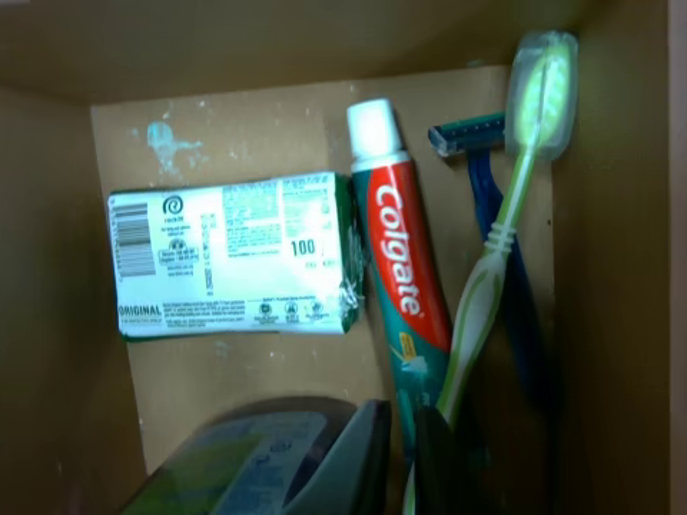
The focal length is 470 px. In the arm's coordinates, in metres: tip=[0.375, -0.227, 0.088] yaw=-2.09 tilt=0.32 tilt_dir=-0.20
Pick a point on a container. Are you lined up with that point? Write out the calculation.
Container: at (73, 73)
Going straight down, the gripper lands at: (415, 323)
Error right in the image ≈ -0.105 m
Error up in the image ≈ 0.081 m
Image right, in the arm's axes = (cos(yaw), sin(yaw)) = (cos(-2.09), sin(-2.09)) = (-0.496, -0.868)
Image up, in the arm's axes = (-sin(yaw), cos(yaw)) = (0.868, -0.496)
Move = error right * image right + error up * image up = -0.105 * (-0.496, -0.868) + 0.081 * (0.868, -0.496) = (0.122, 0.051) m
Goal = tip + move = (0.375, -0.227) + (0.122, 0.051) = (0.497, -0.176) m
Distance to move = sqrt(0.122^2 + 0.051^2) = 0.132 m
Lined up (within 0.02 m)? 0.132 >= 0.02, so no
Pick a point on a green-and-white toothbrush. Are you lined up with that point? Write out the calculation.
Green-and-white toothbrush: at (544, 72)
Going straight down, the gripper lands at: (415, 323)
Error right in the image ≈ 0.038 m
Error up in the image ≈ 0.083 m
Image right, in the arm's axes = (cos(yaw), sin(yaw)) = (cos(-2.09), sin(-2.09)) = (-0.496, -0.868)
Image up, in the arm's axes = (-sin(yaw), cos(yaw)) = (0.868, -0.496)
Move = error right * image right + error up * image up = 0.038 * (-0.496, -0.868) + 0.083 * (0.868, -0.496) = (0.053, -0.074) m
Goal = tip + move = (0.375, -0.227) + (0.053, -0.074) = (0.428, -0.301) m
Distance to move = sqrt(0.053^2 + (-0.074)^2) = 0.091 m
Lined up (within 0.02 m)? 0.091 >= 0.02, so no
